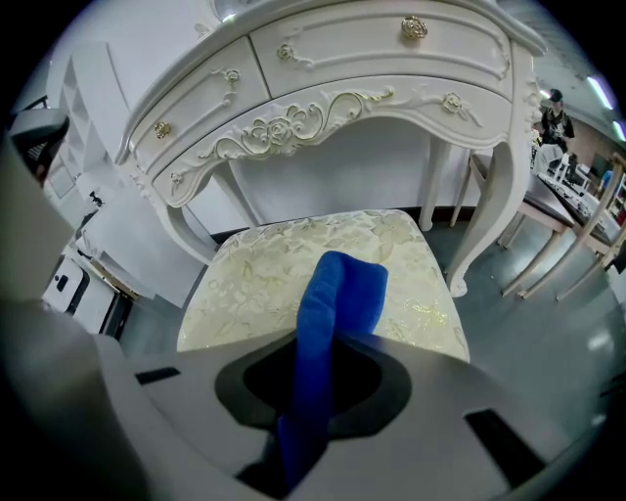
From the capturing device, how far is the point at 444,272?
520 mm

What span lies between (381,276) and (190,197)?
40.3 centimetres

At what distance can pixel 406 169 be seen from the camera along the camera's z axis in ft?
1.808

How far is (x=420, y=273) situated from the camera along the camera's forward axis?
127 millimetres

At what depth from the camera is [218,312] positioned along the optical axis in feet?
0.501

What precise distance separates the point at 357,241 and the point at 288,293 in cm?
9.9

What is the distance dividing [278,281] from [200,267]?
108.9 centimetres

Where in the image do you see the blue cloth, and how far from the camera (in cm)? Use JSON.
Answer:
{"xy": [333, 304], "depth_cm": 9.8}

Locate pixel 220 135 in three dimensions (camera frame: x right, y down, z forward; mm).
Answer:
(-162, -201, 185)

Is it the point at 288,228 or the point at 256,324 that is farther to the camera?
the point at 288,228

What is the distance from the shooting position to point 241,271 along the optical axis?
0.187m

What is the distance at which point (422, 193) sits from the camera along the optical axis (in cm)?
61.8

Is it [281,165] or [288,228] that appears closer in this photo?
[288,228]

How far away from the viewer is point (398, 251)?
14.9cm

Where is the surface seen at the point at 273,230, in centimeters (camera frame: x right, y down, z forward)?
(-6.9, -3.8, 23.4)

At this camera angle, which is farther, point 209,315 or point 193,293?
point 193,293

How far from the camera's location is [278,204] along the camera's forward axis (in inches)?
30.85

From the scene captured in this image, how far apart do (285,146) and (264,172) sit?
54.0 centimetres

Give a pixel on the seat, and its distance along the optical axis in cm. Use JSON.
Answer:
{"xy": [253, 278], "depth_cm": 17.3}
